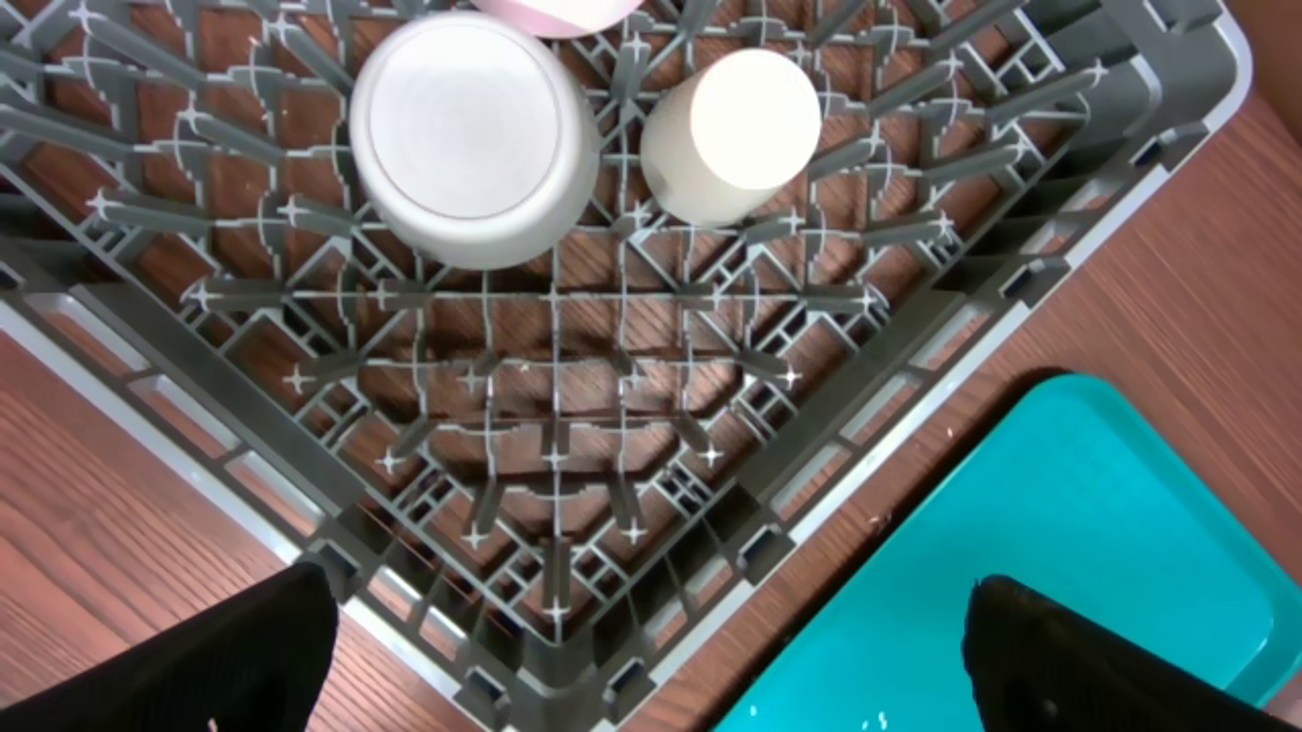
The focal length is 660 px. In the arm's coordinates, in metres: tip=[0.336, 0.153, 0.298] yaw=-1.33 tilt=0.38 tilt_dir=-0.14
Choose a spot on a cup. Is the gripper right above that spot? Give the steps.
Cup: at (472, 125)
Spot straight below the gripper: (576, 372)
Error right in the image ~ -0.048 m
Error up in the image ~ 0.117 m
Image right, in the arm's axes = (cos(yaw), sin(yaw)) = (cos(-1.33), sin(-1.33)) = (0.238, -0.971)
Image up, in the arm's axes = (-sin(yaw), cos(yaw)) = (0.971, 0.238)
Move = error right * image right + error up * image up = -0.048 * (0.238, -0.971) + 0.117 * (0.971, 0.238) = (0.102, 0.074) m
Goal = tip + move = (0.336, 0.153) + (0.102, 0.074) = (0.438, 0.227) m
Distance to move = sqrt(0.102**2 + 0.074**2) = 0.126 m
Lined up (within 0.02 m)? 0.126 >= 0.02, so no
